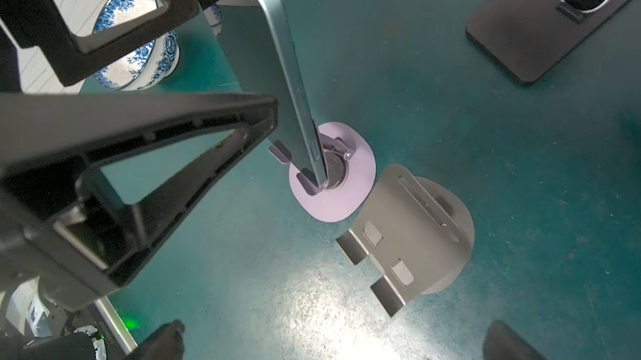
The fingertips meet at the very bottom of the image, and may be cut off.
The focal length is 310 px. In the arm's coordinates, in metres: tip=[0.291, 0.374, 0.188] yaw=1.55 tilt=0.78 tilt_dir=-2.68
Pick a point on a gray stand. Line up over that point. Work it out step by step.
Gray stand: at (410, 232)
Going straight down, the gripper lands at: (402, 285)
Error right in the image ≈ 0.011 m
Error up in the image ≈ 0.030 m
Image right, in the arm's axes = (cos(yaw), sin(yaw)) = (cos(1.55), sin(1.55)) = (0.021, 1.000)
Image up, in the arm's axes = (-sin(yaw), cos(yaw)) = (-1.000, 0.021)
Move = error right × image right + error up × image up = 0.011 × (0.021, 1.000) + 0.030 × (-1.000, 0.021) = (-0.030, 0.012) m
Target = tip + move = (0.291, 0.374) + (-0.030, 0.012) = (0.261, 0.386) m
Distance to move = √((-0.030)² + 0.012²) = 0.032 m
Lined up to begin with (within 0.02 m)? 0.032 ≥ 0.02, so no
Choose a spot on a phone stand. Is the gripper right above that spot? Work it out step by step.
Phone stand: at (334, 199)
Going straight down, the gripper lands at: (402, 285)
Error right in the image ≈ -0.070 m
Error up in the image ≈ 0.058 m
Image right, in the arm's axes = (cos(yaw), sin(yaw)) = (cos(1.55), sin(1.55)) = (0.021, 1.000)
Image up, in the arm's axes = (-sin(yaw), cos(yaw)) = (-1.000, 0.021)
Move = error right × image right + error up × image up = -0.070 × (0.021, 1.000) + 0.058 × (-1.000, 0.021) = (-0.059, -0.069) m
Target = tip + move = (0.291, 0.374) + (-0.059, -0.069) = (0.232, 0.305) m
Distance to move = √((-0.059)² + (-0.069)²) = 0.091 m
Lined up (within 0.02 m)? 0.091 ≥ 0.02, so no
